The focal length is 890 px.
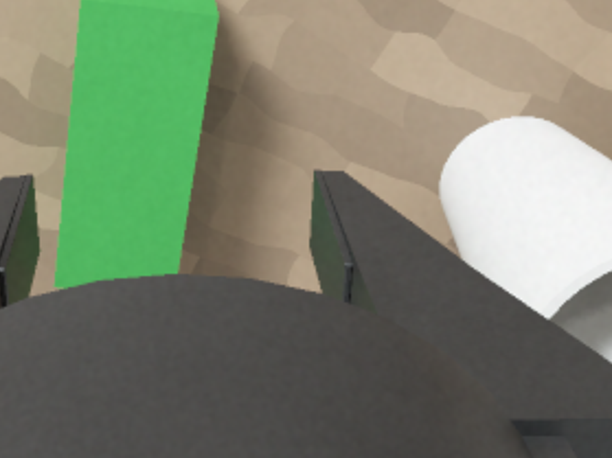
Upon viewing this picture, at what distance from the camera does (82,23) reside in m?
0.230

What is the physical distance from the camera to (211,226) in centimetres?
30.6

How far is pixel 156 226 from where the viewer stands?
0.869ft

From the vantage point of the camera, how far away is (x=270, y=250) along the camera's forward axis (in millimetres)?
314

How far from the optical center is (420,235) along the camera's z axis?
14.6cm

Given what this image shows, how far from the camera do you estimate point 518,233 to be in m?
0.246
